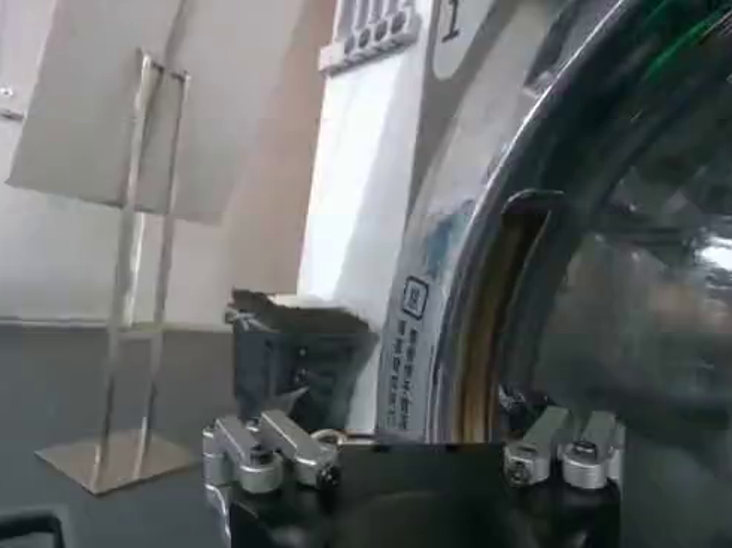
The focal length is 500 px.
Okay, the point at (310, 209) versus the point at (449, 200): which one's closer to the camera?
Going with the point at (449, 200).
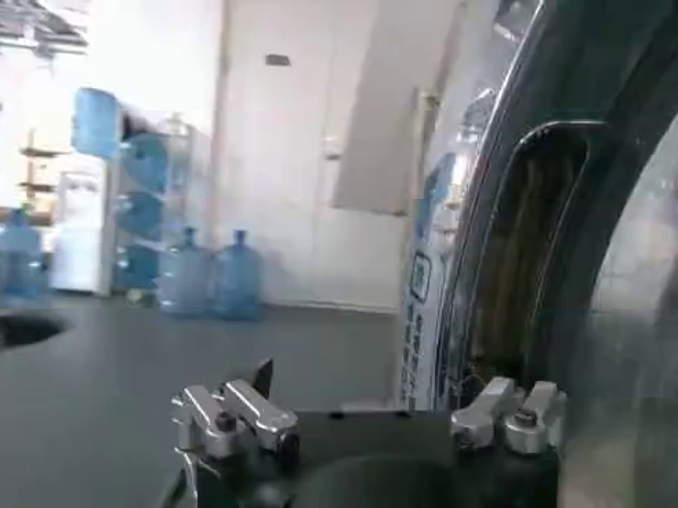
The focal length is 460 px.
Okay, the point at (365, 21) versus the point at (394, 135): which one's closer to the camera?
Going with the point at (394, 135).
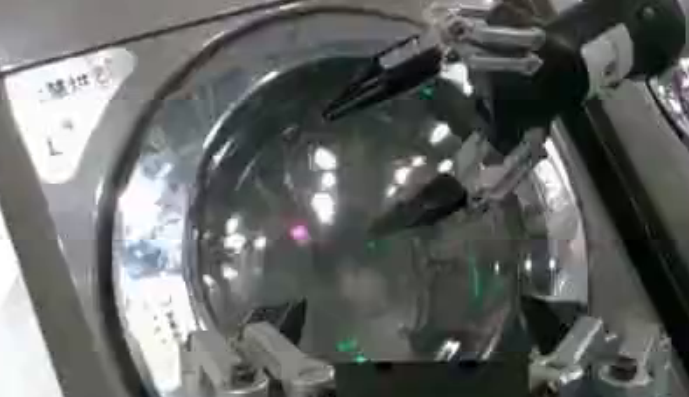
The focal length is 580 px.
Okay, the point at (357, 319) versus the point at (79, 361): which one's closer to the camera?
Going with the point at (79, 361).
